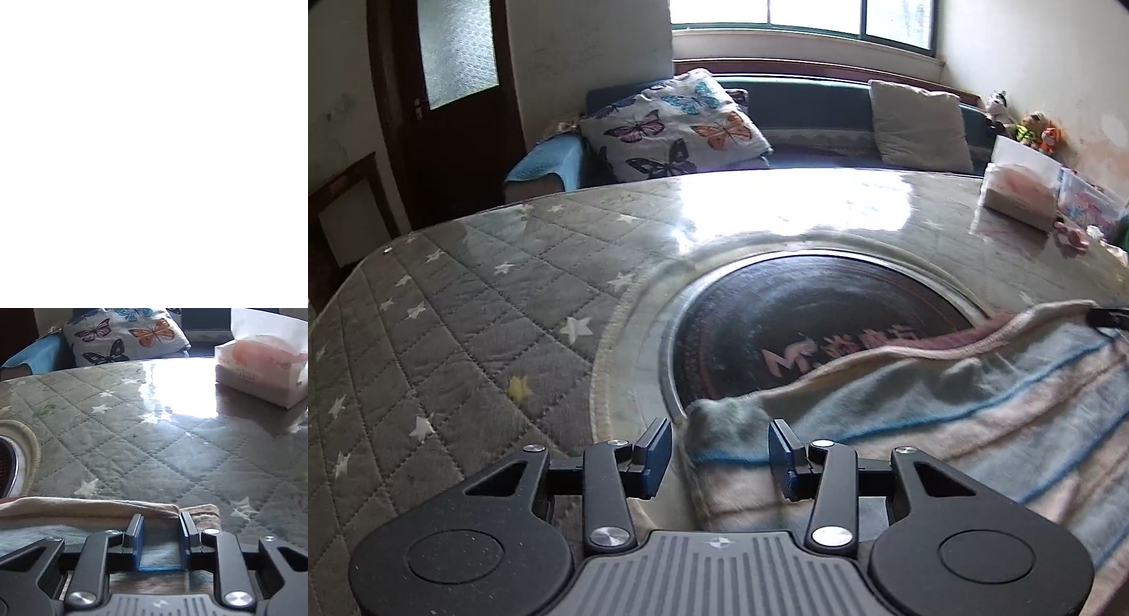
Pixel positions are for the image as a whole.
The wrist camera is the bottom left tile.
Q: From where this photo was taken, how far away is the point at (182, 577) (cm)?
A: About 12 cm
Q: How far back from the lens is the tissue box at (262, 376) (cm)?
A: About 30 cm
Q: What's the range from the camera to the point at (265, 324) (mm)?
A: About 301 mm
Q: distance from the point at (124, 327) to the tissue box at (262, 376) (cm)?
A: About 121 cm
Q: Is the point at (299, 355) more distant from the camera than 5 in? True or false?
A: True
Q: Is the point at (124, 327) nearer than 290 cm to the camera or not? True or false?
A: True
